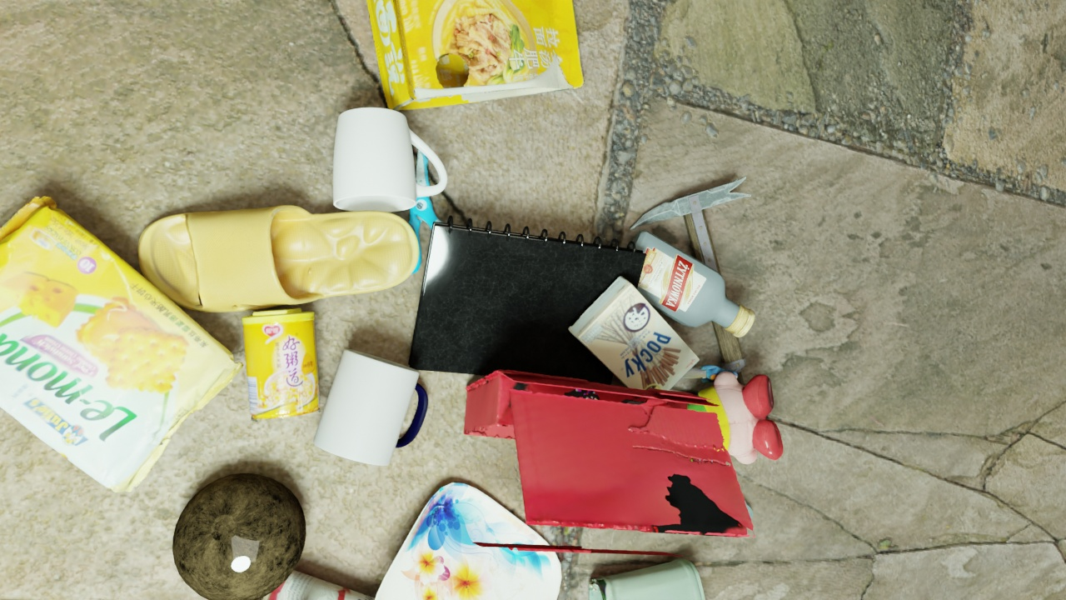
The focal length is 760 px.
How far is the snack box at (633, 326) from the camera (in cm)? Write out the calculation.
Endpoints: (594, 300), (677, 382)
True span: about 12.8 cm
Span in pixels = sqrt((677 - 594)^2 + (382 - 300)^2) = 117 px
Depth = focal length * true span / span in pixels = 760 * 12.8 / 117 = 83.1 cm
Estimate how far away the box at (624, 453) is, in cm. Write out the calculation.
Endpoints: (464, 432), (779, 434)
True span: about 29.5 cm
Span in pixels = sqrt((779 - 464)^2 + (434 - 432)^2) = 315 px
Depth = focal length * true span / span in pixels = 760 * 29.5 / 315 = 71.2 cm
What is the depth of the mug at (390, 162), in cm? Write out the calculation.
Endpoints: (332, 172), (447, 172)
True span: about 11.4 cm
Span in pixels = 447 - 332 = 115 px
Depth = focal length * true span / span in pixels = 760 * 11.4 / 115 = 75.3 cm
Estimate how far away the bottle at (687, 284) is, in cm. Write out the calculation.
Endpoints: (634, 246), (754, 322)
True span: about 16.0 cm
Span in pixels = sqrt((754 - 634)^2 + (322 - 246)^2) = 142 px
Depth = focal length * true span / span in pixels = 760 * 16.0 / 142 = 85.6 cm
